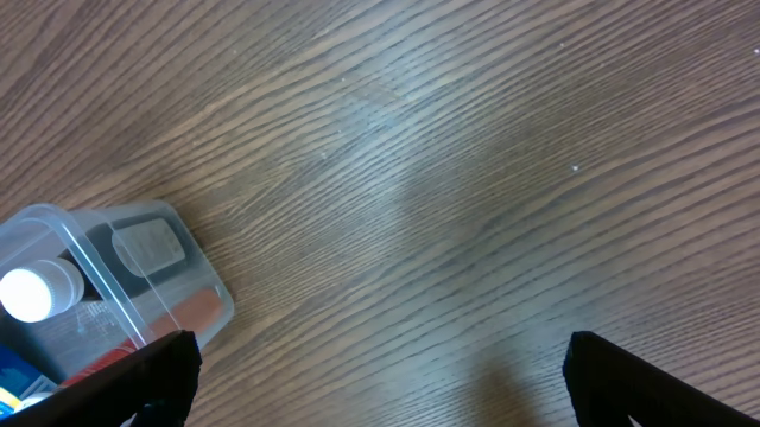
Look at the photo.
The side-to-side move that centers the gripper on the white cap at <43, 285> is 17.2 cm left.
Only counting the approach direction, the white cap at <43, 285> is forward of the fingertip plane by 8.9 cm.
